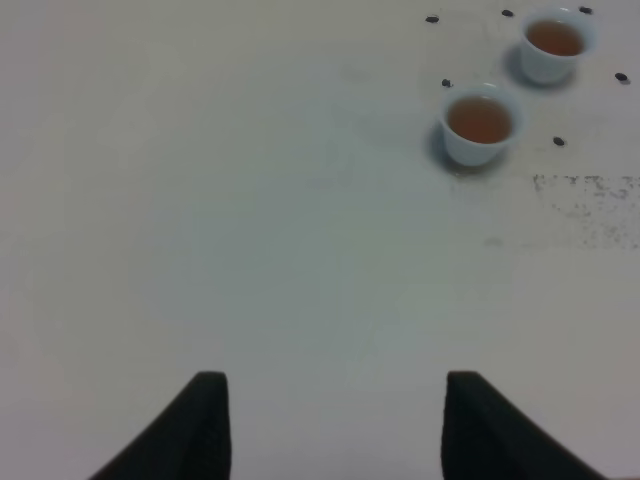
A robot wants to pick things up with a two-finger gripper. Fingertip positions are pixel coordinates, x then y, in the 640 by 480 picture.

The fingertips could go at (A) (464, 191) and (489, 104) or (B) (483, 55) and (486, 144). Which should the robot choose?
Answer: A

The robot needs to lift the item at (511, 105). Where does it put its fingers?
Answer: [[417, 129], [530, 161]]

